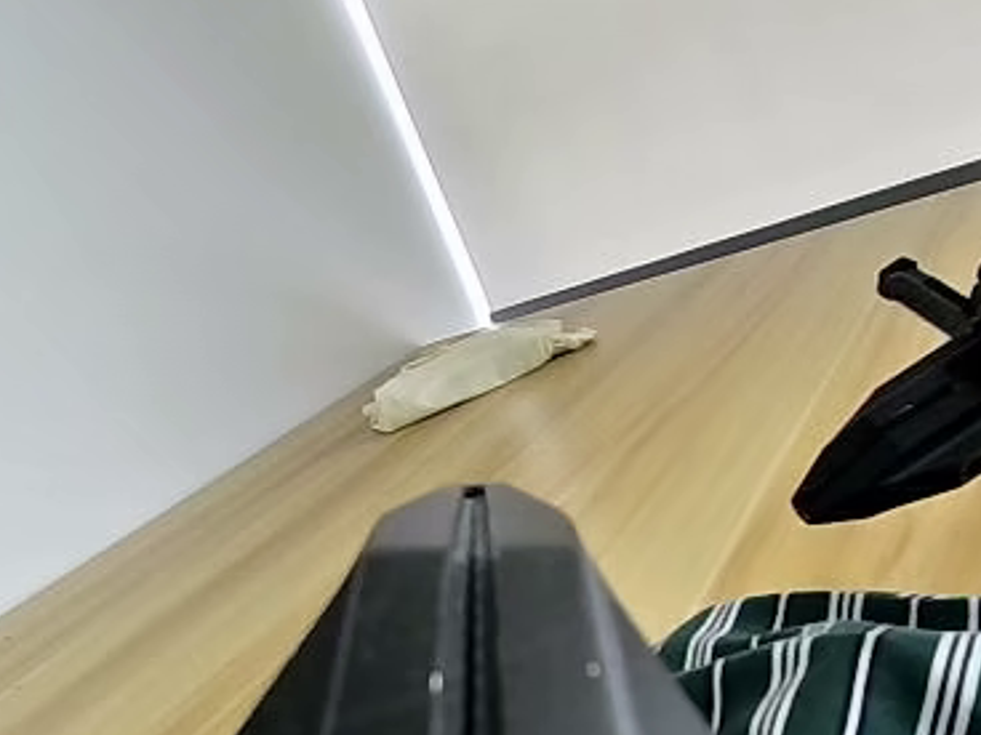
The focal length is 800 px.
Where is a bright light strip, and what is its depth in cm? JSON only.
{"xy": [355, 17], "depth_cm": 97.3}
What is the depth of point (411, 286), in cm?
100.5
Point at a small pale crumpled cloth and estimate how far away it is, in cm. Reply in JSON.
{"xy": [475, 371], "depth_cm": 77.1}
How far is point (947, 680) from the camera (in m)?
0.20
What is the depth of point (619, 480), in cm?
46.7
